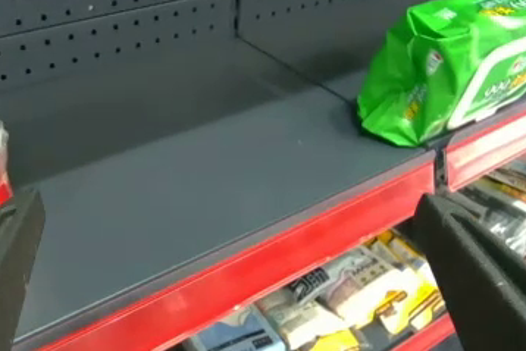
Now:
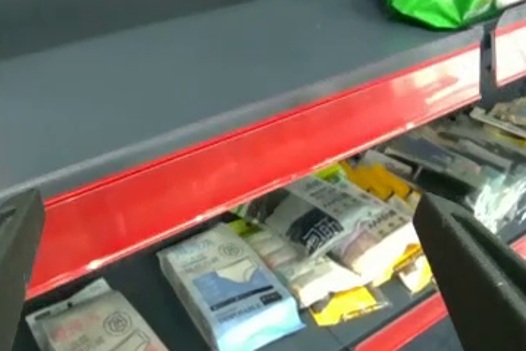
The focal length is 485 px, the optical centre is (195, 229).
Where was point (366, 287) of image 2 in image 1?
[349, 329]
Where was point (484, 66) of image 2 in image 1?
[437, 178]
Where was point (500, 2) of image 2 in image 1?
[451, 125]
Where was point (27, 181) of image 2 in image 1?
[69, 314]
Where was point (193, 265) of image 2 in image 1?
hidden
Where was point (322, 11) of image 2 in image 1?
[304, 124]
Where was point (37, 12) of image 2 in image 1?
[62, 120]
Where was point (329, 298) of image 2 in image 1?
[316, 341]
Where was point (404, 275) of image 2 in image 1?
[385, 317]
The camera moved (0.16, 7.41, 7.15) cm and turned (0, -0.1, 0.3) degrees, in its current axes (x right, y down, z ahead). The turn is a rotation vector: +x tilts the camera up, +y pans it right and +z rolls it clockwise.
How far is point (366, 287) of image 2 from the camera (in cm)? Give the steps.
Match in image 1: (349, 329)
Lens distortion: small
With the camera's turn undone = (349, 329) rotated by (0, 0.1, -0.3) degrees = (350, 328)
Shift in y = 328 - 287 = 41 px
Pixels from centre = 328 - 229 = 99 px
Depth = (focal length · move down - pixels from centre · move ahead) / shift = (485 · 7.41 - 99 · 7.15) / 41 = (3593.85 - 707.85) / 41 = 2886 / 41 = 70.4 cm
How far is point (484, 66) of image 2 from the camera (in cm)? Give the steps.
Match in image 1: (437, 178)
Lens distortion: small
With the camera's turn undone = (437, 178) rotated by (0, 0.1, -0.3) degrees = (438, 177)
Shift in y = 177 - 66 = 111 px
Pixels from centre = 177 - 229 = -52 px
Depth = (focal length · move down - pixels from centre · move ahead) / shift = (485 · 7.41 - (-52) · 7.15) / 111 = (3593.85 - (-371.8)) / 111 = 3965.65 / 111 = 35.7 cm
